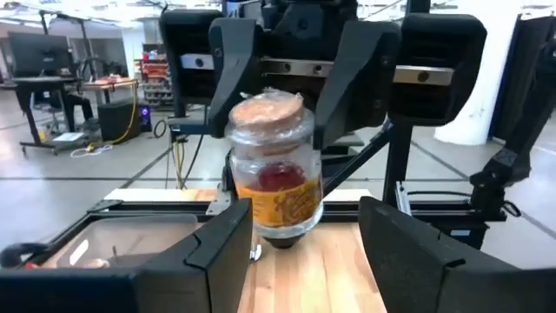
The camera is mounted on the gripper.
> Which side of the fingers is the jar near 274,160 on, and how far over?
0.012 m to the left.
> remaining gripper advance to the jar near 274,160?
0.008 m.
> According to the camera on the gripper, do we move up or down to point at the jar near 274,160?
Up.
